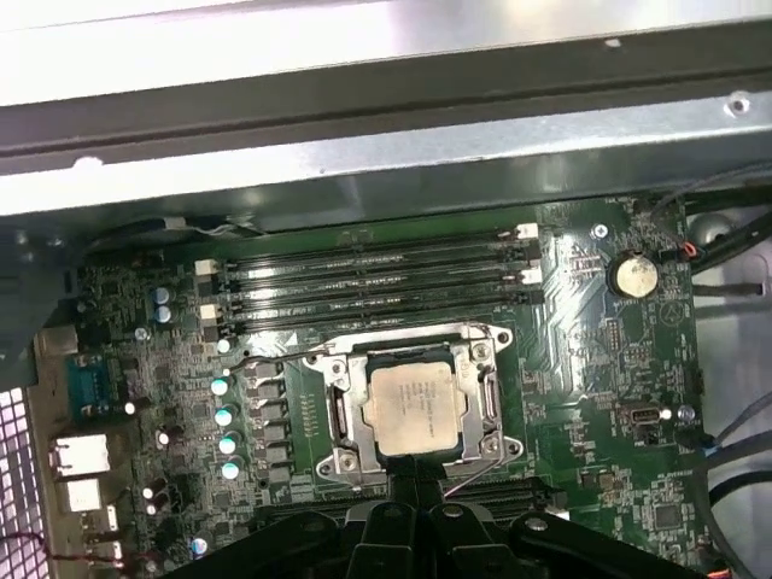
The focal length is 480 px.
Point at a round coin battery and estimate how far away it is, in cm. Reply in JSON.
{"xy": [629, 275], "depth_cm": 23.2}
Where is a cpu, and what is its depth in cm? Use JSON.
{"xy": [415, 407], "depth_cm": 23.2}
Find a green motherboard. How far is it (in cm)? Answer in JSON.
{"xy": [580, 397], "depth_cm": 24.0}
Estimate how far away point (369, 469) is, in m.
0.234
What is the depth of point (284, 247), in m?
0.236
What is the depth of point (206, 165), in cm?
8.6
